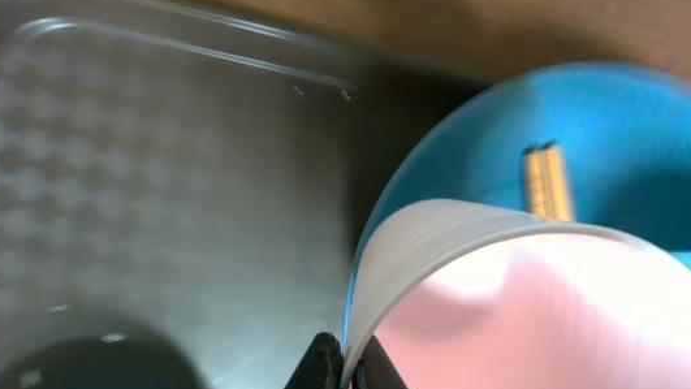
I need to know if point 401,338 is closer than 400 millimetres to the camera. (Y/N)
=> Y
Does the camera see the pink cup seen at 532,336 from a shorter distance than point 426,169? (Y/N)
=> Y
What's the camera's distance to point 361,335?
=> 80 millimetres
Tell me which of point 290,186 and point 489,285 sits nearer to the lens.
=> Point 489,285
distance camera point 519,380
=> 130 millimetres
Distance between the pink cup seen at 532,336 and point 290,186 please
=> 117 millimetres
